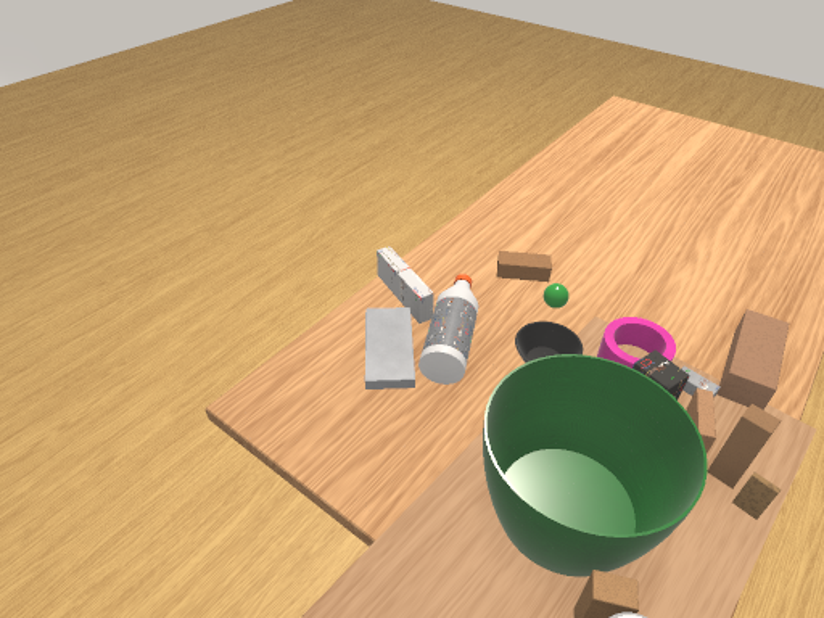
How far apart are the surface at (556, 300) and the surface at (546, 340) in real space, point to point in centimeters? 8.8
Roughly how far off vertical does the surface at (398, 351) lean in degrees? 90
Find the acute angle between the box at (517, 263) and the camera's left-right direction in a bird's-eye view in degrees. 8
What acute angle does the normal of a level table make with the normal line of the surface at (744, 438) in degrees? 90
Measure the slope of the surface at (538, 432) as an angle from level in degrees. 73
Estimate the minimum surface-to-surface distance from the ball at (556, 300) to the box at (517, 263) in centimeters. 4.0
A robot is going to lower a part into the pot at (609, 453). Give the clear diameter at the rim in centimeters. 22.5
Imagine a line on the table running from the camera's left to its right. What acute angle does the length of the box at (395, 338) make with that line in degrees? 87
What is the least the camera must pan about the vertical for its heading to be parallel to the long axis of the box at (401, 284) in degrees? 31
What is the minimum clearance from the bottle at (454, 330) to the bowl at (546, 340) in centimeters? 6.5
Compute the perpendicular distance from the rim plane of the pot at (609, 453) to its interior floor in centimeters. 15.3
